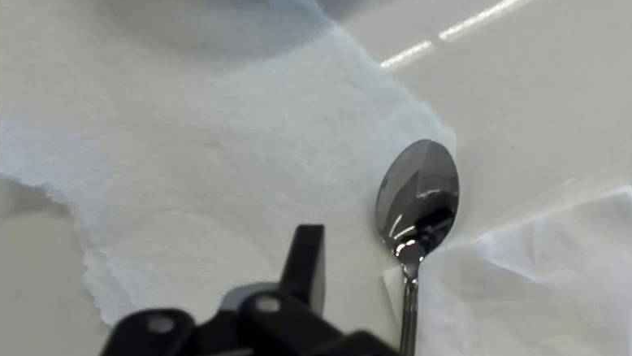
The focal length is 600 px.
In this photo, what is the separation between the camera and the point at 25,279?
0.252 metres

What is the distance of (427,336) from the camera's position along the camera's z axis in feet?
0.866

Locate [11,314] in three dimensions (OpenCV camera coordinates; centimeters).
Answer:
(-12.2, 5.5, 25.4)

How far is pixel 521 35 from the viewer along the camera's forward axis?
0.255 metres

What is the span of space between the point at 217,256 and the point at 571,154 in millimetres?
163

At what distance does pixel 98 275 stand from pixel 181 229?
38 mm

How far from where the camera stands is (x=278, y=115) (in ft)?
0.820

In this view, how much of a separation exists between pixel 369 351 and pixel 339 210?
16.3 centimetres

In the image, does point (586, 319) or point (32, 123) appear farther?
point (586, 319)

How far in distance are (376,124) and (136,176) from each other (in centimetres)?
10.0

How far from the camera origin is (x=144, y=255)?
253 millimetres

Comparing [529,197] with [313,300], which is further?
[529,197]

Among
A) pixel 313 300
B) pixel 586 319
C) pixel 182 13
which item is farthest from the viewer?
pixel 586 319

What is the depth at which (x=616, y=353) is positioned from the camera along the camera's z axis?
27.0 cm

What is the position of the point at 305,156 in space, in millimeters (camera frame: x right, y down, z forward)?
(-4, -9, 252)

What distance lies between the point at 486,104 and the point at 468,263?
7.1 cm

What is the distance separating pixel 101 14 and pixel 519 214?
194 mm

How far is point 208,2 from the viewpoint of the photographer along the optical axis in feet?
0.802

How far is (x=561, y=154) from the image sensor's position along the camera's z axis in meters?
0.260

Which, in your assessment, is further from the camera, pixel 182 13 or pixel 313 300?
pixel 182 13

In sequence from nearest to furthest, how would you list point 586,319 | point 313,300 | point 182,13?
point 313,300 → point 182,13 → point 586,319

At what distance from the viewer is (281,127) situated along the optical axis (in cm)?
25.0

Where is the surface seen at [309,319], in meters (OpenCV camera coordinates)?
(-0.001, 0.027, 0.112)
